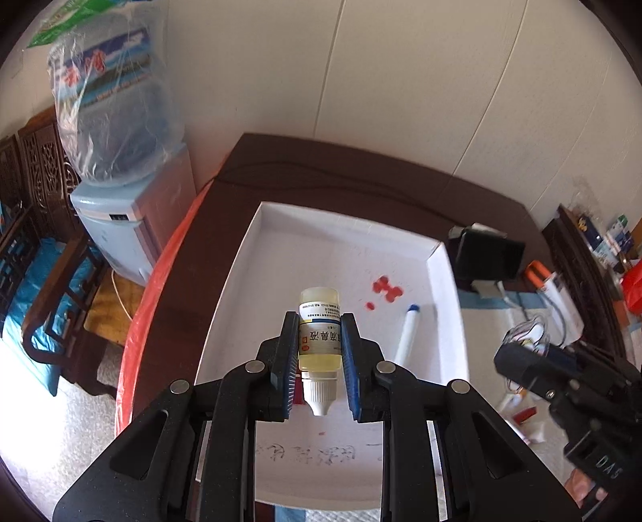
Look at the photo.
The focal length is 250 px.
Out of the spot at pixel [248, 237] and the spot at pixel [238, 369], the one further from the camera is the spot at pixel [248, 237].
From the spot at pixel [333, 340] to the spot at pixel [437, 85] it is 58cm.
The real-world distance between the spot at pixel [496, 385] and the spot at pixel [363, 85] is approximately 59cm.
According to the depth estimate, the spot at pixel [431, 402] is 6cm from the camera.
